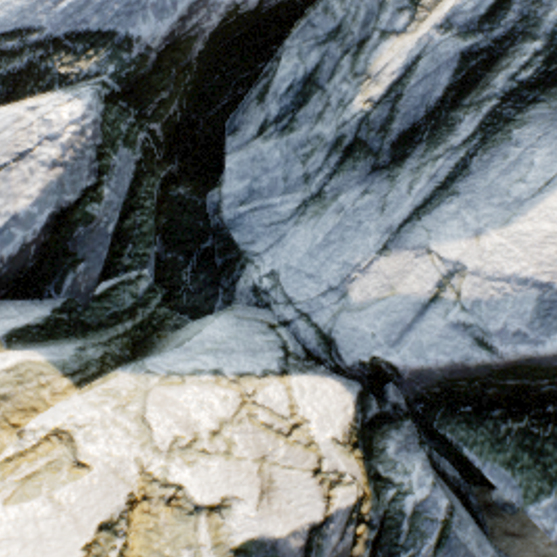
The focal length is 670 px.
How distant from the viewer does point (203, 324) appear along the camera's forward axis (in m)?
5.83

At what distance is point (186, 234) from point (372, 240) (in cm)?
243

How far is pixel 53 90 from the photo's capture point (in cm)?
616

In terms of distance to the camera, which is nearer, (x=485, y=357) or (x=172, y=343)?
(x=485, y=357)

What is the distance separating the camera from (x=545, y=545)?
17.1ft

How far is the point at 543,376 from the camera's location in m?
4.39

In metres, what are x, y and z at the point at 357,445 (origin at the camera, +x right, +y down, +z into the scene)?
(0.53, 1.09, 4.85)

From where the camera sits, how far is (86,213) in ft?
17.7

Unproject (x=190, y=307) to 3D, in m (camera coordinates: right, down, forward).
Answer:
(-0.90, 0.25, 6.82)

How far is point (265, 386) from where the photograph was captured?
485 centimetres

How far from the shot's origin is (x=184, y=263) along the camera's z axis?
706 cm

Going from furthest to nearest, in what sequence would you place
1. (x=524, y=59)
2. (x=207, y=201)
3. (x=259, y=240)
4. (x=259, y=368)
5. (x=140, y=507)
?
(x=207, y=201), (x=259, y=240), (x=524, y=59), (x=259, y=368), (x=140, y=507)

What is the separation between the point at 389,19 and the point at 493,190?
2.26 m

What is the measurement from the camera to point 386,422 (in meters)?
5.08

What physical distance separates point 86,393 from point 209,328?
4.20ft

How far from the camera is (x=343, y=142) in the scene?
6.16 metres

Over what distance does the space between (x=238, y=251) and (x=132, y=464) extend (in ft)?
10.7

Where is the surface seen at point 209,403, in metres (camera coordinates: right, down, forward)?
(-0.47, 0.80, 4.63)

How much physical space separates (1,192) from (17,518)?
103 inches

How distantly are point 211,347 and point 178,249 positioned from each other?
2.15 meters

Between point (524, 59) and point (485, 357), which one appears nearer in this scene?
point (485, 357)

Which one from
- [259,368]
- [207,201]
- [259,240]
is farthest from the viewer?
[207,201]

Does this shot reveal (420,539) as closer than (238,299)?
Yes
